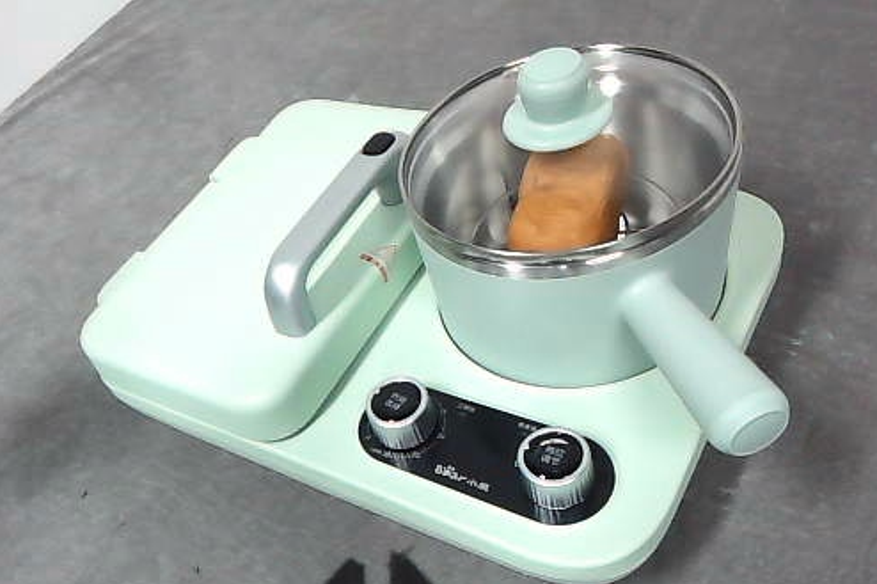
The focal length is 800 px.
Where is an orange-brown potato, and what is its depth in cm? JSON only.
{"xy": [568, 201], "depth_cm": 37.4}
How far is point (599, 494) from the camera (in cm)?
36.3
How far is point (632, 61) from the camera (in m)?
0.40
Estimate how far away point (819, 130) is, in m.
0.55
